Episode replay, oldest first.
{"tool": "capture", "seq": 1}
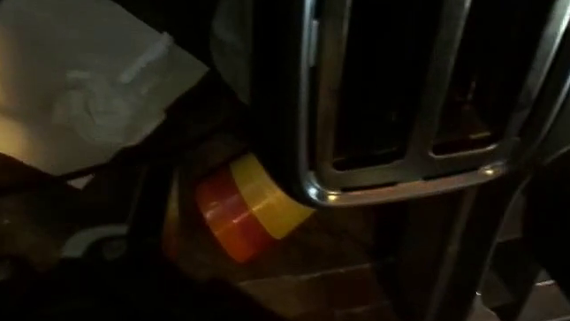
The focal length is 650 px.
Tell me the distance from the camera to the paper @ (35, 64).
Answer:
16.9 in
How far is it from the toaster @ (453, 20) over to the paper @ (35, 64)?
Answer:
11.4 in
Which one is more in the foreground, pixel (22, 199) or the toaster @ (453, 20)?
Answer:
The toaster @ (453, 20)
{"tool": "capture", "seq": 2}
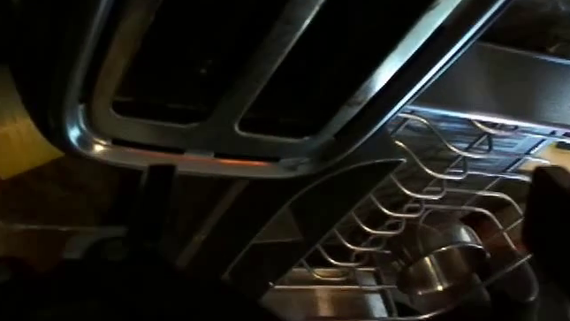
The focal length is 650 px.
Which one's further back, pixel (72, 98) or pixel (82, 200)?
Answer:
Pixel (82, 200)
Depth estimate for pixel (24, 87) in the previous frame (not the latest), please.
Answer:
17.3 in
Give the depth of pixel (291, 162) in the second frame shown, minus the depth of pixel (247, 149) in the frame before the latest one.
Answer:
-10.9 in
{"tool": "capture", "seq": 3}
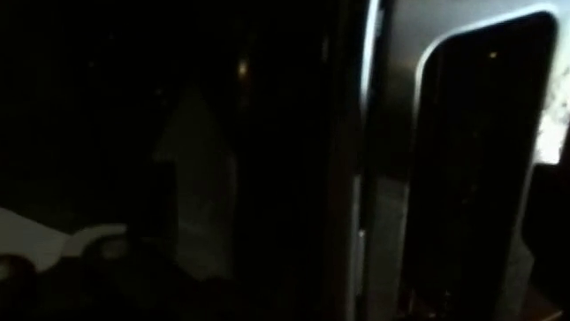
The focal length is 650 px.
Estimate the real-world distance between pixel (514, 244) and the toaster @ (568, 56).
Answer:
2.3 in
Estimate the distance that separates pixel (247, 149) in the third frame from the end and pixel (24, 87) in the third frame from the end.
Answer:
7.4 in
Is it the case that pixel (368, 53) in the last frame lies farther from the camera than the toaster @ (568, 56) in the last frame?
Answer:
No
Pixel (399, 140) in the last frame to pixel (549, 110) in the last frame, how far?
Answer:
1.8 in
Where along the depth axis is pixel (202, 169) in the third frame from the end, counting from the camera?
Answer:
21.6 in
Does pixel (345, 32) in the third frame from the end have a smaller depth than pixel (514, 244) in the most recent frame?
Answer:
No
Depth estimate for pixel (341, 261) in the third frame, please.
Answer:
6.1 in
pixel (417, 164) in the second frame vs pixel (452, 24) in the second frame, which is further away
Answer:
Pixel (417, 164) in the second frame
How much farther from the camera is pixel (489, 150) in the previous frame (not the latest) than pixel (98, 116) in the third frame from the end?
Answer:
3.4 in
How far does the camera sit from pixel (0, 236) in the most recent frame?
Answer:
12.2 in
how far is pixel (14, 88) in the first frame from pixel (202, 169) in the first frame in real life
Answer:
6.8 in
